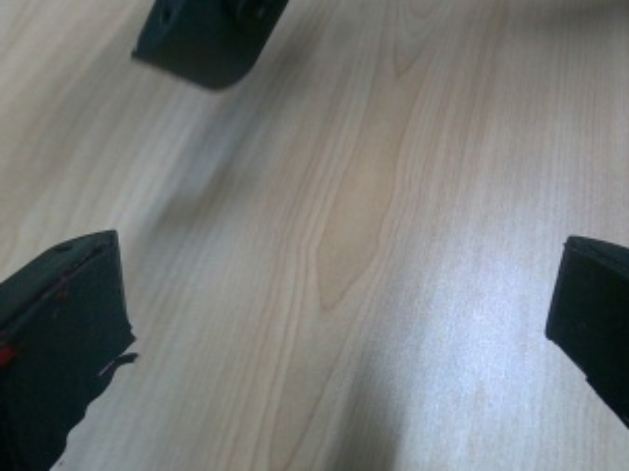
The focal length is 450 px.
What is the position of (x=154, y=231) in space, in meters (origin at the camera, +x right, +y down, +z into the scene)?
(-0.066, -0.002, 0.183)

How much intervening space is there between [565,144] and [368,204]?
99 mm

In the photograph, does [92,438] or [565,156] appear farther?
[565,156]

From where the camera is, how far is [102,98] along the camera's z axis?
0.22 meters

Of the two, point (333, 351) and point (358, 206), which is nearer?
point (333, 351)

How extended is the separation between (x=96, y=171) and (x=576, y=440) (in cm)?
21.3

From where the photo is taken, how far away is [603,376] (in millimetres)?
80

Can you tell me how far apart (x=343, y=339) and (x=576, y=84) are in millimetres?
178

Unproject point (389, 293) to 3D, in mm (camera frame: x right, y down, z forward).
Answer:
(28, 22, 175)

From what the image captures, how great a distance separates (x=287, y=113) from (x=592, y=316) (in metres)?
0.16

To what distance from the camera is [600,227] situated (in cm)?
19.2

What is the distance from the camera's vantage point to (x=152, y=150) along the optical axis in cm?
20.3

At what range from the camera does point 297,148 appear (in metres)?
0.21

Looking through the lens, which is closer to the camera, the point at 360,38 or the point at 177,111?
the point at 177,111

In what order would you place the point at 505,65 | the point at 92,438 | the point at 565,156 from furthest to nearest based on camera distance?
the point at 505,65 → the point at 565,156 → the point at 92,438

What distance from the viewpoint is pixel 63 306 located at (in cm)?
6.8

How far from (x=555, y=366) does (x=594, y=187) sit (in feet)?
0.28

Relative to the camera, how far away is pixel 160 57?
93 millimetres

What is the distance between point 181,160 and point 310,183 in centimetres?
5.9

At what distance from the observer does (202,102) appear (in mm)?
217

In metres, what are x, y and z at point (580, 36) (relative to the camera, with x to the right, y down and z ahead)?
(0.143, -0.107, 0.247)

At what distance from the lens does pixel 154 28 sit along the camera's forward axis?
3.60 inches

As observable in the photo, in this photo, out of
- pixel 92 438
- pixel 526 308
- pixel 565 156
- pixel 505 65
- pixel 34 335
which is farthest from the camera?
pixel 505 65
